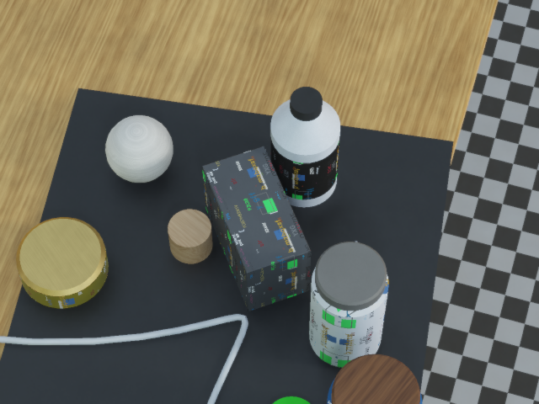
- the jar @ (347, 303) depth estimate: 1.27 meters
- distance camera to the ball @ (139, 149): 1.43 meters
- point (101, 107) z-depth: 1.53 meters
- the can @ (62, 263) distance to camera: 1.40 meters
